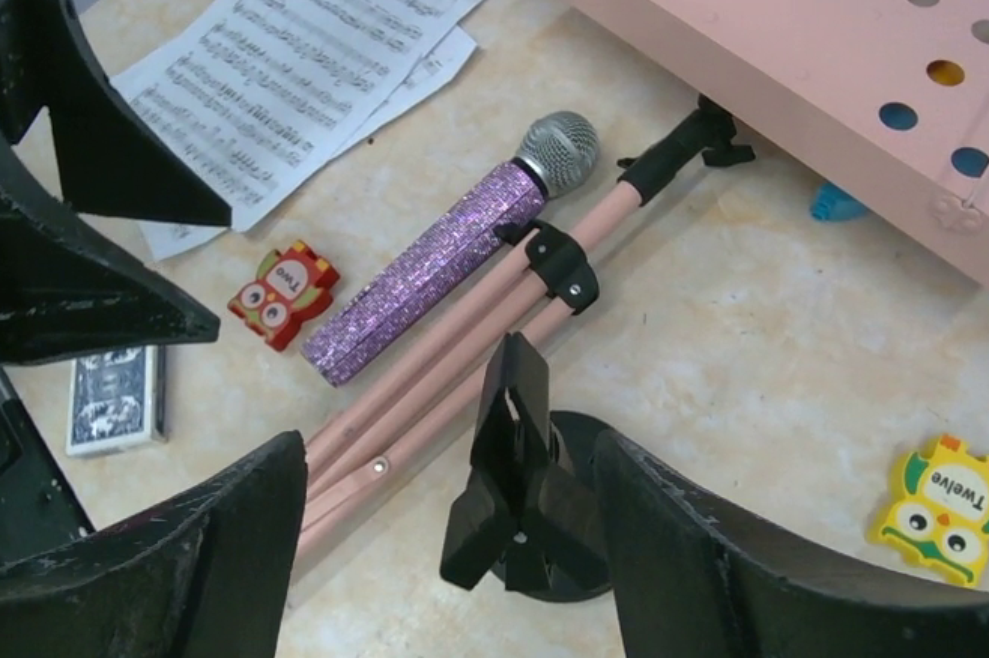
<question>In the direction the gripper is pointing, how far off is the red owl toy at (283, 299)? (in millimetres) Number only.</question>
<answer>235</answer>
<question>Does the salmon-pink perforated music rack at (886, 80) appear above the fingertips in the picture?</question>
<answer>Yes.</answer>
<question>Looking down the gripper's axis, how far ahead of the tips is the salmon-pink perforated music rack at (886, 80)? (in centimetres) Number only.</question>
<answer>26.4</answer>
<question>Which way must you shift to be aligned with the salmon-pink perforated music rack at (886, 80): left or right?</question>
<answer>right</answer>
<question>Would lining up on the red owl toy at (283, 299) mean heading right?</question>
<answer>No.</answer>
